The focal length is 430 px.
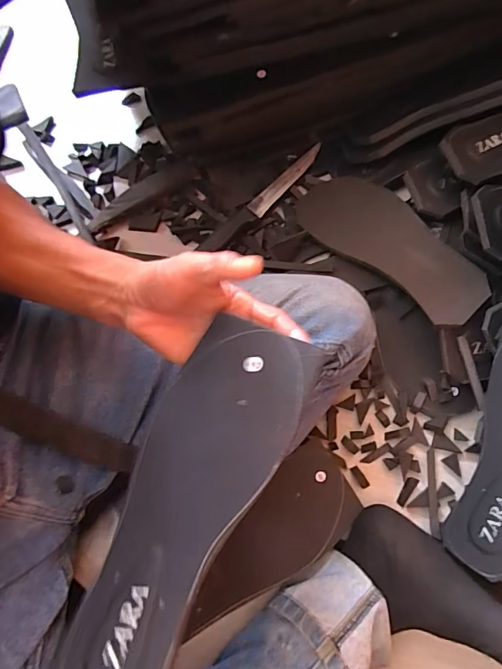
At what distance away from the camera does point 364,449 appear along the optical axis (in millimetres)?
491

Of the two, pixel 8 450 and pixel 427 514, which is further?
pixel 427 514

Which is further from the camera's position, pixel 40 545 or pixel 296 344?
pixel 40 545

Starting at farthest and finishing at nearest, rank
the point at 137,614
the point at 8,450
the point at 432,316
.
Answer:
the point at 432,316 → the point at 8,450 → the point at 137,614

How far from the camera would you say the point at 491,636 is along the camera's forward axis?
1.196 feet

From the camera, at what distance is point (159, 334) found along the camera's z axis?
1.126 feet

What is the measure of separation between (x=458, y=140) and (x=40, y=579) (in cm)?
60.7

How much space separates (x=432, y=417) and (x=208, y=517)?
0.977 ft

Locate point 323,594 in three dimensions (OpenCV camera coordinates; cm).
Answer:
(7.4, 24.8, 41.4)

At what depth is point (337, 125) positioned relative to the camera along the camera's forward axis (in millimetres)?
572

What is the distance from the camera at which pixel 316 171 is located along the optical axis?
0.576 meters

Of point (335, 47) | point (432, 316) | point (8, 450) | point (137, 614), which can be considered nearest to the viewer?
point (137, 614)

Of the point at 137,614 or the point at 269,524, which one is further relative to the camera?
the point at 269,524

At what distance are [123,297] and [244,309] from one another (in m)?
0.091

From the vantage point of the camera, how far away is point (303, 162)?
566 millimetres

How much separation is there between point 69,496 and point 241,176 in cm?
43.0

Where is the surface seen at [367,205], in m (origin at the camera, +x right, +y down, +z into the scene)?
(0.148, -0.161, 0.519)

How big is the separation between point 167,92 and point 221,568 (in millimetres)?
535

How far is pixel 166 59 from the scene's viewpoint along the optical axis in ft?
1.609

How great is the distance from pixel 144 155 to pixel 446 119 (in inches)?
15.87

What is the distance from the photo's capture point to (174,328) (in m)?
0.340

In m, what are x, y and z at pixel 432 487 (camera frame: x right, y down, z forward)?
(0.207, 0.172, 0.466)

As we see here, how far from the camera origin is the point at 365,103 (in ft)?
1.748
